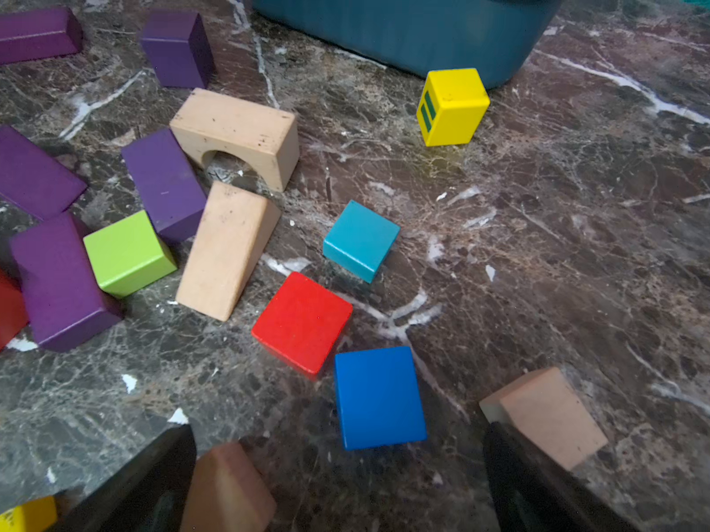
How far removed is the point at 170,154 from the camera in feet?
0.525

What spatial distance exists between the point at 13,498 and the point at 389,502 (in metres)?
0.148

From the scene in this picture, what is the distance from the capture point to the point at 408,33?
0.640ft

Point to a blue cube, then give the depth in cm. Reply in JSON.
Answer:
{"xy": [377, 396], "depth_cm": 10.6}

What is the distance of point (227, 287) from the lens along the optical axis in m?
0.139

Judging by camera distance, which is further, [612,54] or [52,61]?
[612,54]

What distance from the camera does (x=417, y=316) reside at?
5.95 inches

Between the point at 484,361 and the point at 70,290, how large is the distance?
193 mm

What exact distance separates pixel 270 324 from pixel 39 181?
0.156 metres

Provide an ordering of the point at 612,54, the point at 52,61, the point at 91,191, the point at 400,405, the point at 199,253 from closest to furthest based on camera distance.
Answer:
the point at 400,405
the point at 199,253
the point at 91,191
the point at 52,61
the point at 612,54

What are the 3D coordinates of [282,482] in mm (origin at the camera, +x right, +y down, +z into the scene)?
(-30, 82, 117)

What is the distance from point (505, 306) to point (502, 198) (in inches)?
2.53

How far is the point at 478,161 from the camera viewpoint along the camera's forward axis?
0.197m

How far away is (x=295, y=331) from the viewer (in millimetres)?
112

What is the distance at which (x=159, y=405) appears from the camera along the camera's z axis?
12.4 centimetres

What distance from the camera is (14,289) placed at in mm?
122

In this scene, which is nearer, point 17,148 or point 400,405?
point 400,405

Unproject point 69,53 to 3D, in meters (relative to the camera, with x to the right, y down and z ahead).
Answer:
(-0.208, -0.144, 0.206)
